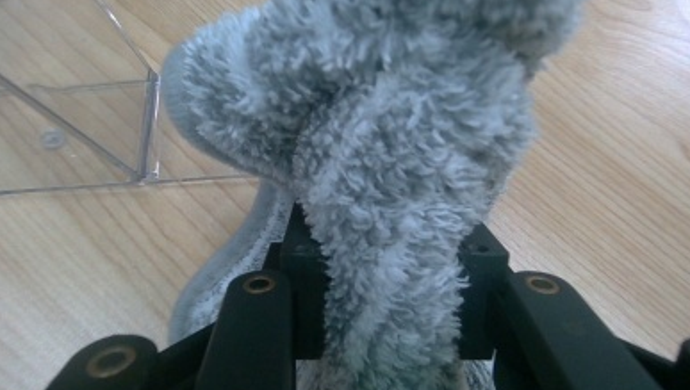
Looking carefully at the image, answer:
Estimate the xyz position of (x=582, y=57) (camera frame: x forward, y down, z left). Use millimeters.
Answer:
(163, -58, -100)

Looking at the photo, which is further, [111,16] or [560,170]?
[111,16]

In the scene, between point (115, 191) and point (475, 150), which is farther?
point (115, 191)

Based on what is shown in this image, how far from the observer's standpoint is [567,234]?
139mm

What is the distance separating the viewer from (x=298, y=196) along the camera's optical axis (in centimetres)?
8.5

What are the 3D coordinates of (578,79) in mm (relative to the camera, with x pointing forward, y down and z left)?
(160, -48, -96)

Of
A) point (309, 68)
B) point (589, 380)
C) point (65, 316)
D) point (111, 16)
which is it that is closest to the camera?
point (589, 380)

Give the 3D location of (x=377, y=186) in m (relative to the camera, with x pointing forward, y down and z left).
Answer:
(0.071, -0.002, -0.006)

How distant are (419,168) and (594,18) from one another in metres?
0.16

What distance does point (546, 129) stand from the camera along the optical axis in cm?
15.2

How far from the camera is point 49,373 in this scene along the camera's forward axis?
0.12 metres

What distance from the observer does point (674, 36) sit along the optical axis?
166mm

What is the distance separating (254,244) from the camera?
0.385 feet

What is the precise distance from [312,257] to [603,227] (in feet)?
0.39

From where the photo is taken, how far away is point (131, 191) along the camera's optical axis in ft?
0.48

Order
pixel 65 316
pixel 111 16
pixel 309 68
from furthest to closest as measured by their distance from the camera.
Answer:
1. pixel 111 16
2. pixel 65 316
3. pixel 309 68

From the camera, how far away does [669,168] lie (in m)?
0.15

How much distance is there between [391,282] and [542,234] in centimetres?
9.1

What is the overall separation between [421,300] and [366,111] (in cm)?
3.7

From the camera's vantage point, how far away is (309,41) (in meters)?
0.07

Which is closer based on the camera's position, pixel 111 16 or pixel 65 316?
pixel 65 316

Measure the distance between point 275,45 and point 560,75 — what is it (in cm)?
13.6
